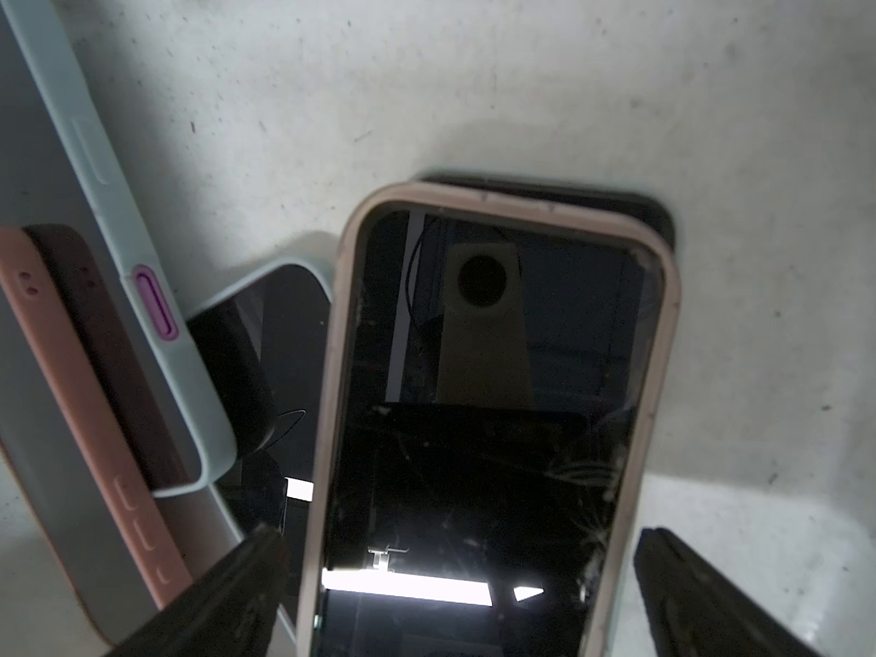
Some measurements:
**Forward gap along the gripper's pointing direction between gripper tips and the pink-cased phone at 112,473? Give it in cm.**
2.1 cm ahead.

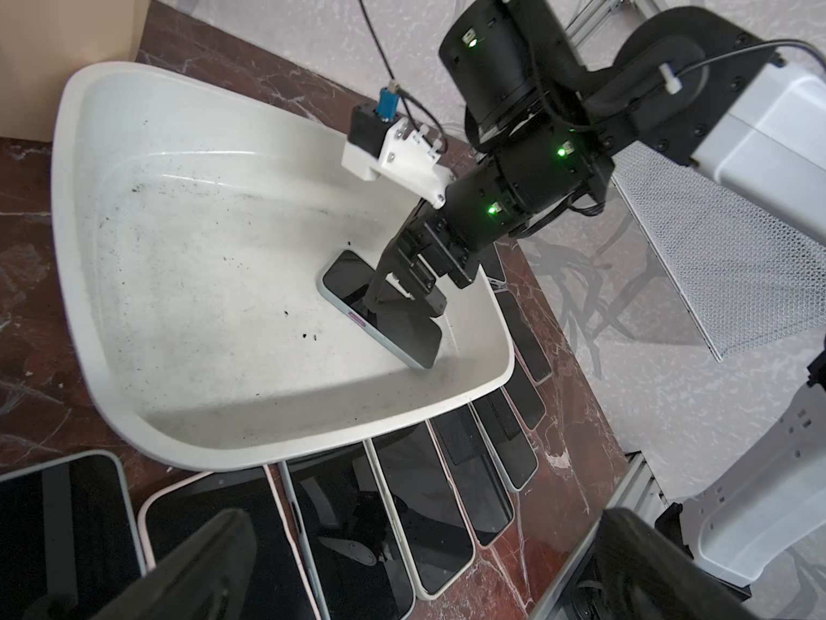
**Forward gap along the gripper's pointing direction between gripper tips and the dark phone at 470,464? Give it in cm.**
21.9 cm ahead.

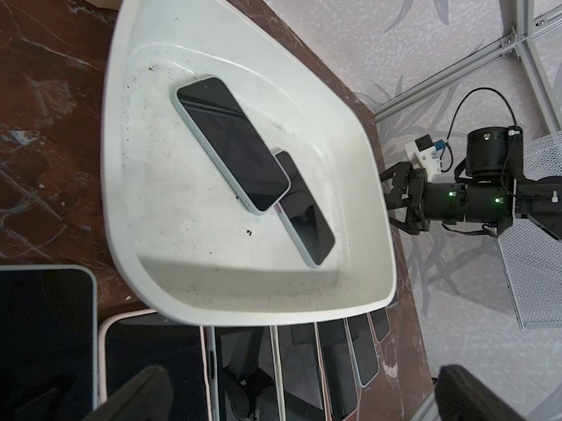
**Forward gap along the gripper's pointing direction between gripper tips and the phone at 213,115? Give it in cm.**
25.3 cm ahead.

